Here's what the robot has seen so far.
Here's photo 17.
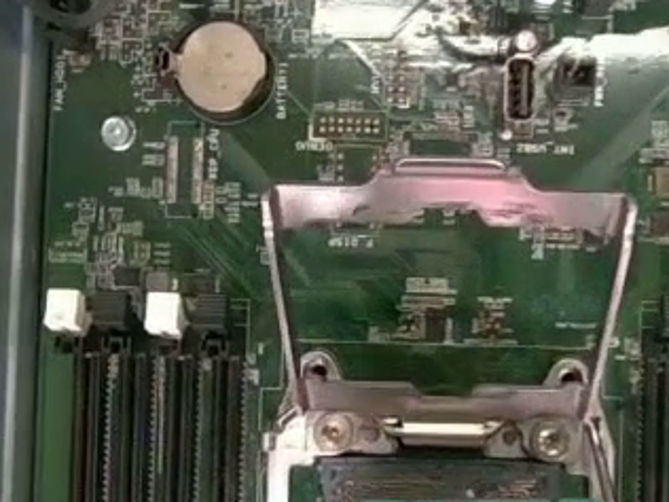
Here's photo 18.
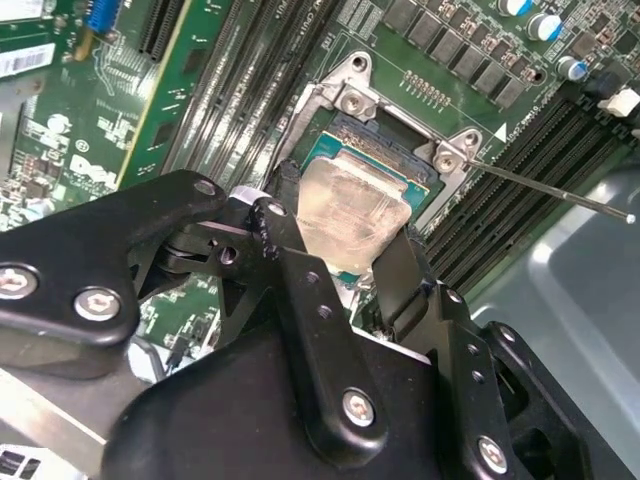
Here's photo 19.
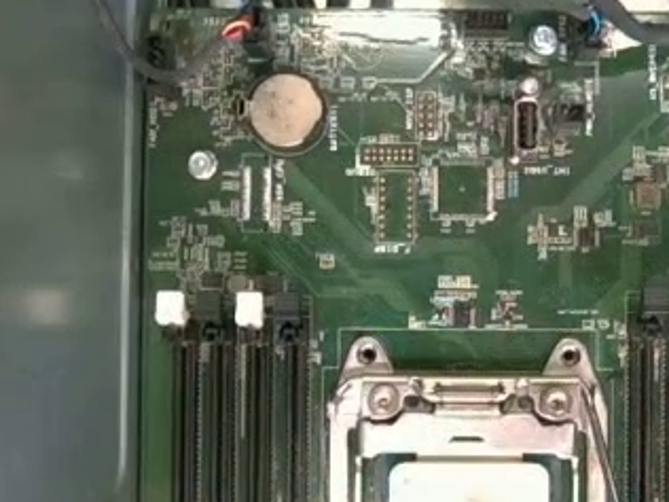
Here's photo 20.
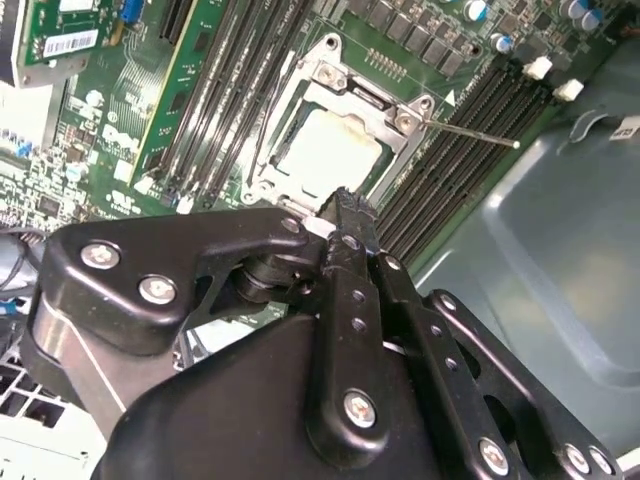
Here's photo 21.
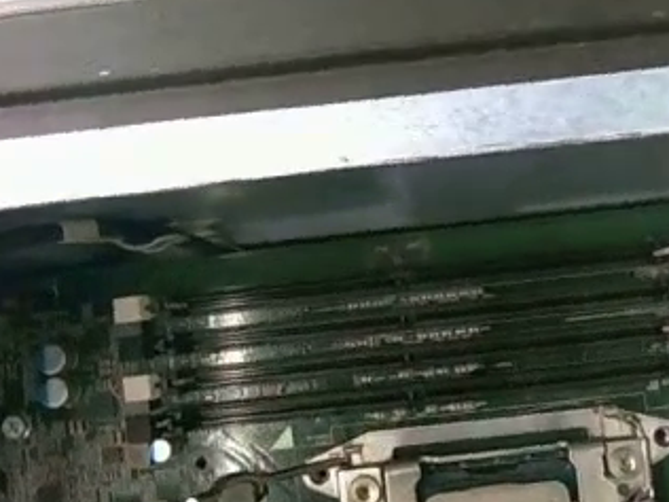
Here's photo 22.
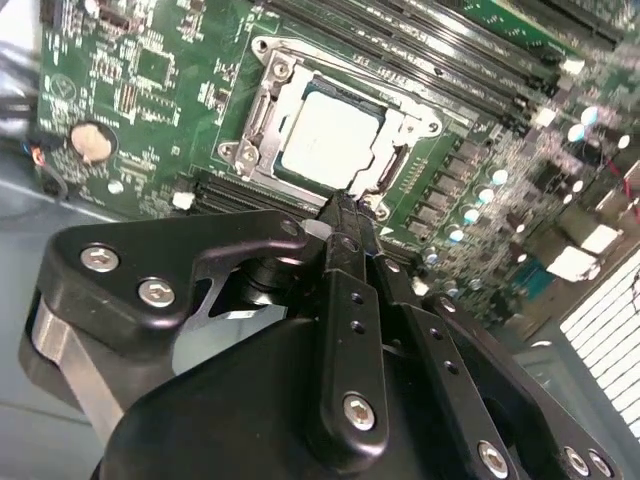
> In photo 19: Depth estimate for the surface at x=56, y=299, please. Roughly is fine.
19 centimetres
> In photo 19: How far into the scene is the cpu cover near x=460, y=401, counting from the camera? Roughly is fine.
22 centimetres
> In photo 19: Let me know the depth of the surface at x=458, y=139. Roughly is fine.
23 centimetres
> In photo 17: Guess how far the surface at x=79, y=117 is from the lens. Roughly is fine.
20 centimetres
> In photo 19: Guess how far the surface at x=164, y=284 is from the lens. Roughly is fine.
24 centimetres
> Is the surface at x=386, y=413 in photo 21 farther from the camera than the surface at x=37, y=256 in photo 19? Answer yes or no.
yes
